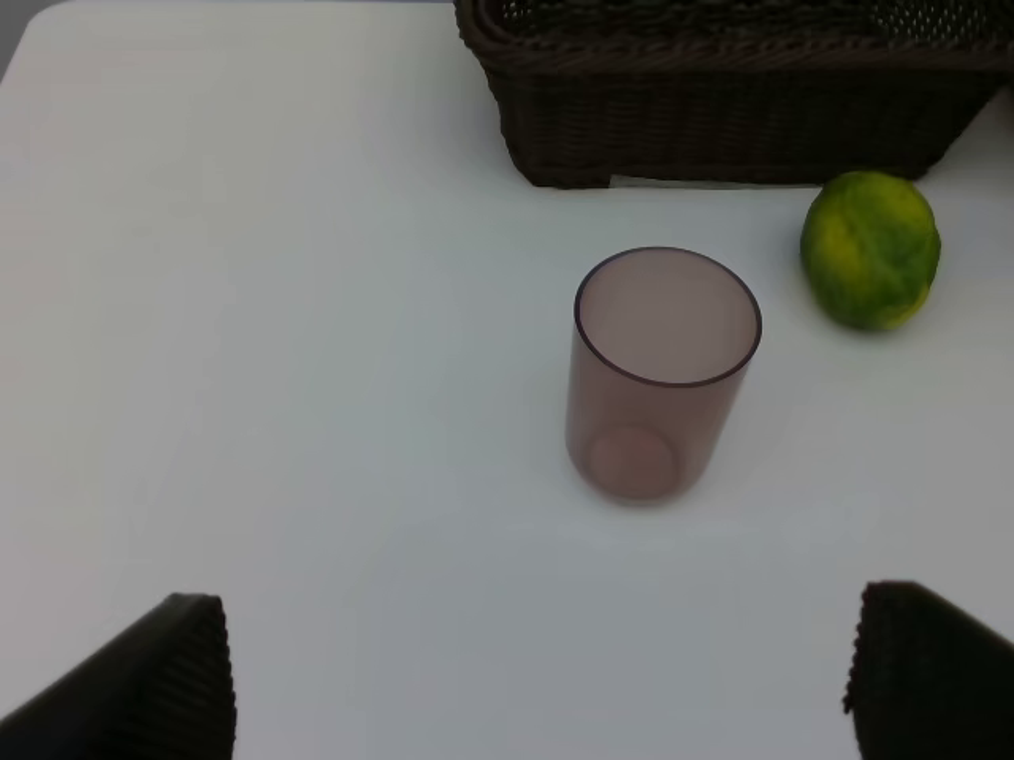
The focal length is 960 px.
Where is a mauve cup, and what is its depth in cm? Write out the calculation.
Position in the image: (667, 323)
Endpoints: (655, 501), (673, 248)
Size in the image = √((673 − 655)² + (501 − 248)²) = 254 px
Physical size ≈ 10.5 cm
Distance from the camera = focal length × physical size / size in the image = 960 × 10.5 / 254 = 39.7 cm
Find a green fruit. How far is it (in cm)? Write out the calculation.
Position in the image: (872, 238)
Endpoints: (871, 173), (871, 328)
Size in the image = 328 − 173 = 155 px
Physical size ≈ 7.1 cm
Distance from the camera = focal length × physical size / size in the image = 960 × 7.1 / 155 = 44.0 cm
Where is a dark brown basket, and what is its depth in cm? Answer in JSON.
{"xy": [716, 91], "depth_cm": 46.2}
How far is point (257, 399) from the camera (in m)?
0.44
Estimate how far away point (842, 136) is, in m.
0.49
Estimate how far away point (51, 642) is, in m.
0.36
